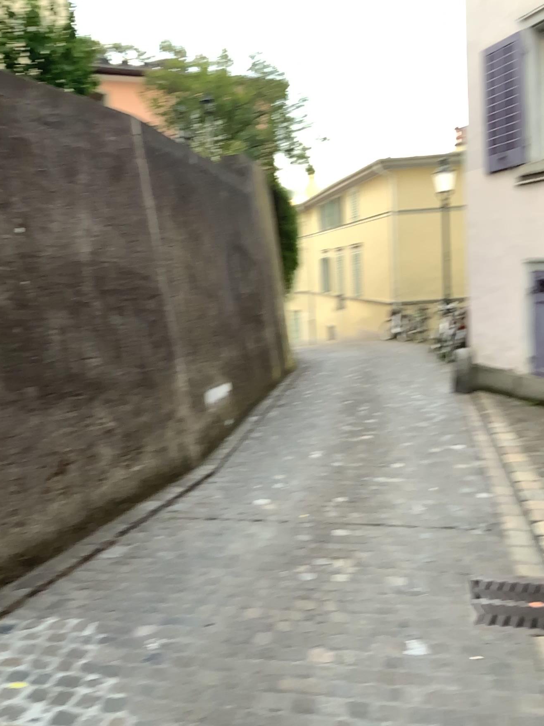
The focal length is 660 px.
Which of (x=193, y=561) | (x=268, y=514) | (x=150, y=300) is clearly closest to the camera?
(x=193, y=561)

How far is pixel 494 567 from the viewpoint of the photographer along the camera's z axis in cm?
336

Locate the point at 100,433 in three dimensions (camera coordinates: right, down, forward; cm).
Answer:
(-109, 45, 423)

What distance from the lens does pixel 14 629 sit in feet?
9.56

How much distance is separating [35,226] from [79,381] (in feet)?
3.10

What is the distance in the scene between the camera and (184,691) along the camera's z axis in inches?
95.1

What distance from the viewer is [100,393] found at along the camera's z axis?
4.27 metres

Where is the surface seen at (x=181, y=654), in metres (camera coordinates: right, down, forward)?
(-0.36, 1.16, 2.65)

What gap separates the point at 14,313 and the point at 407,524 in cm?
255

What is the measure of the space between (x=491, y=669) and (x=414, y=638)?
0.33 meters

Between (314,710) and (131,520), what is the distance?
217 cm

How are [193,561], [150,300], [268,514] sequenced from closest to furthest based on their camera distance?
[193,561] < [268,514] < [150,300]

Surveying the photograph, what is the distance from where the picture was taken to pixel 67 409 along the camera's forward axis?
12.9 ft

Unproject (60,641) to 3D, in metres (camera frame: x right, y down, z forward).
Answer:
(-0.88, 1.17, 2.79)

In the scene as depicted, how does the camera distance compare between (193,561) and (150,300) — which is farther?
(150,300)

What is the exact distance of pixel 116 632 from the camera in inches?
112

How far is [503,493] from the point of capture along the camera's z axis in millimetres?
4487

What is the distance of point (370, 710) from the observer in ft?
7.46

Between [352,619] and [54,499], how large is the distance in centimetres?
182

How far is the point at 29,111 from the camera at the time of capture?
3.89m

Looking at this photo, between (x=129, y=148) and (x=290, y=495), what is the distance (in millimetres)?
2779

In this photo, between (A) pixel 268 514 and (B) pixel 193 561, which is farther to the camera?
(A) pixel 268 514
